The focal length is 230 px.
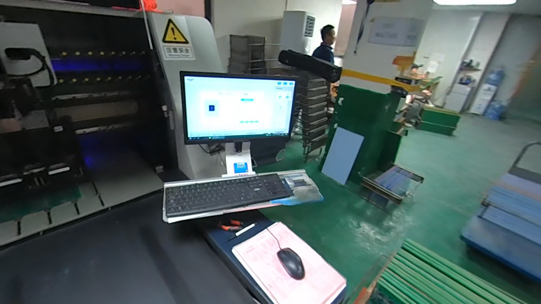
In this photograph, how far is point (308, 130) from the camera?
2939 millimetres

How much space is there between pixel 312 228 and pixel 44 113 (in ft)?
6.085

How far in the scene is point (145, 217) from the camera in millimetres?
903

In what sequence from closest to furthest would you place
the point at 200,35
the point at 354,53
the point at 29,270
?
the point at 29,270, the point at 200,35, the point at 354,53

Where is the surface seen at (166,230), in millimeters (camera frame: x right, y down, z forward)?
(-386, 293, 875)

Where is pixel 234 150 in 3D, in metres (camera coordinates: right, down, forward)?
(-0.154, -0.007, 1.015)

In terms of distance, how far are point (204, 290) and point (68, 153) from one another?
0.835 m

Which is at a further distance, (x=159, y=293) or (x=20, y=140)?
(x=20, y=140)

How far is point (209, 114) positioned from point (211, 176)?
40.1 centimetres

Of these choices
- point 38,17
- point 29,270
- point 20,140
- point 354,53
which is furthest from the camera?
point 354,53

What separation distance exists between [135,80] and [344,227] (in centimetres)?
196.9

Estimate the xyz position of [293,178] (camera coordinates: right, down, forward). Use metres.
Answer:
(0.105, 0.118, 1.050)

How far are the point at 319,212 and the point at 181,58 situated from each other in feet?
5.561

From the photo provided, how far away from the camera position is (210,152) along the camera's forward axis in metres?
1.177

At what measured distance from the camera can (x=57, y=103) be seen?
1.030 m

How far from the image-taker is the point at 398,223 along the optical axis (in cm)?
221.3

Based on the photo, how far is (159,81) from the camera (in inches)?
41.40

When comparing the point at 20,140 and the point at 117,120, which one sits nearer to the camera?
the point at 20,140

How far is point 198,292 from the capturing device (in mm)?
722

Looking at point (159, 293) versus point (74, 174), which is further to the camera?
point (74, 174)

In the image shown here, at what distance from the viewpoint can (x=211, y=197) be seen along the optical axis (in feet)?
2.765

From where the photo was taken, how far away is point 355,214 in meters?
2.258

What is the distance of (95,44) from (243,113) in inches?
56.72
